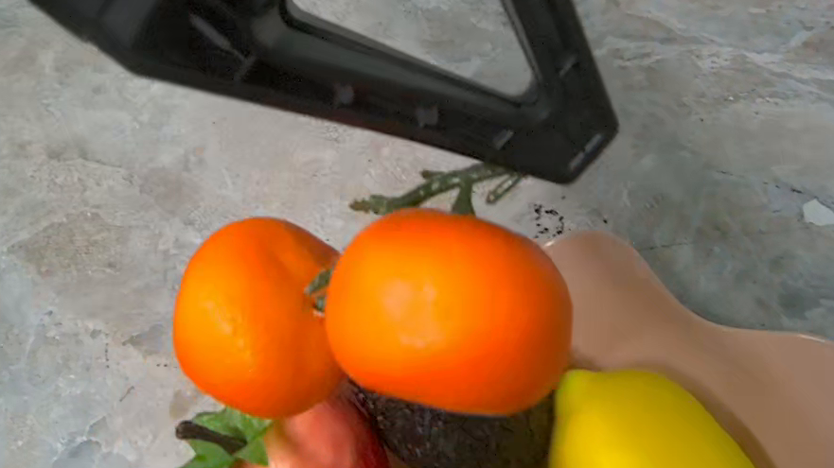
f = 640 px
Stretching a string straight from the camera to each, which of the avocado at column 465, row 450 or the small orange at column 446, row 304 needs less string?
The small orange.
With only the camera's flash as light, would the avocado receive more flash light than the small orange at column 446, row 304?
No.
